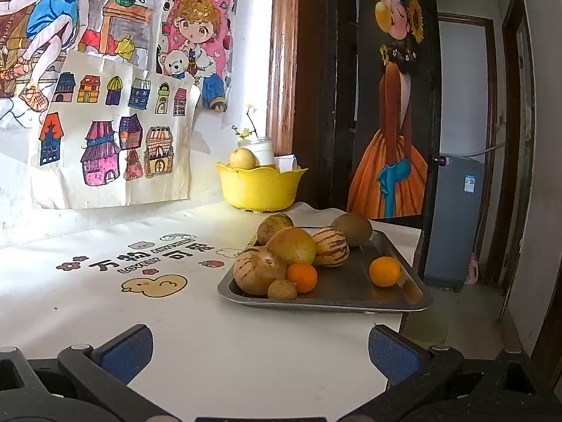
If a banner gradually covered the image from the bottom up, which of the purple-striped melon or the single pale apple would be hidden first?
the purple-striped melon
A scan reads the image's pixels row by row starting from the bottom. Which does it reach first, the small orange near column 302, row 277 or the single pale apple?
the small orange
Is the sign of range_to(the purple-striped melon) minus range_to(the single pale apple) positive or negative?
negative
